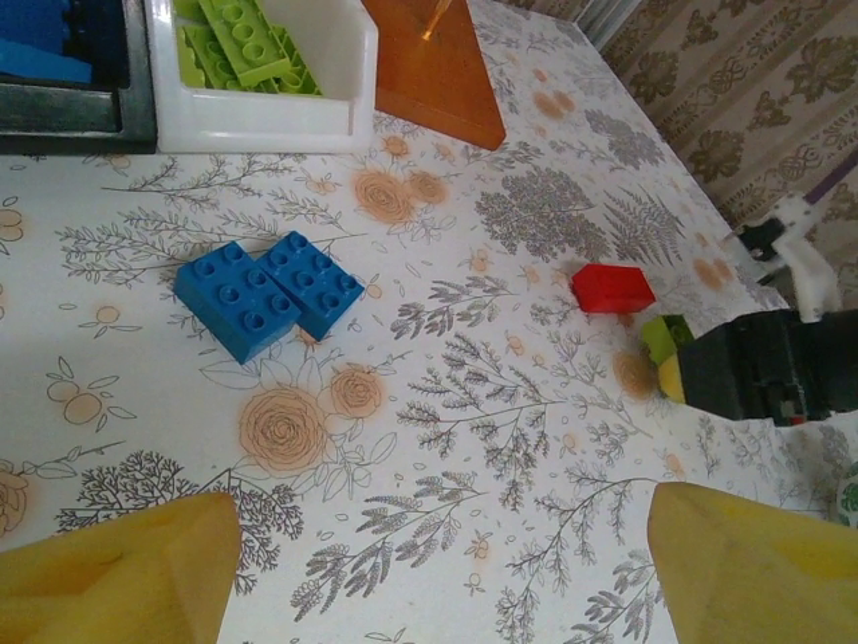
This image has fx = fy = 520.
Input: Is the red brick seen at column 613, row 287 over 0.02 metres wide?
Output: yes
Input: Down or up: in the picture, where is the black bin seen at column 67, row 124 compared with the lime brick seen at column 664, row 334?
Output: up
Input: Find the black bin seen at column 67, row 124 in the image. Is the white bin seen at column 256, row 128 to the right or left of it?
Output: right
